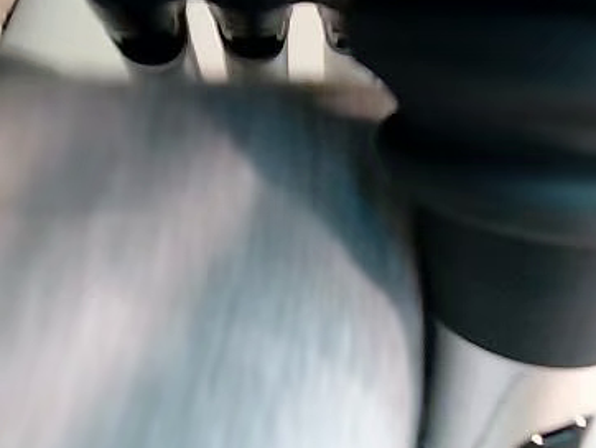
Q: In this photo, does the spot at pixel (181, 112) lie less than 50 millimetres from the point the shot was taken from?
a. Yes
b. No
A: b
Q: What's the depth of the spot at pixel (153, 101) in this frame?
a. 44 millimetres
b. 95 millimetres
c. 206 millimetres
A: b
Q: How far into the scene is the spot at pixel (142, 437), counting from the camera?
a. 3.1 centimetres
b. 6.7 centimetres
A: b
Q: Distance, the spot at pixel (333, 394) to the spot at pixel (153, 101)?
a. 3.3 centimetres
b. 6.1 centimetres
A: b
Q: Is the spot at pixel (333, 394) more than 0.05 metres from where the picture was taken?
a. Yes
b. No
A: a
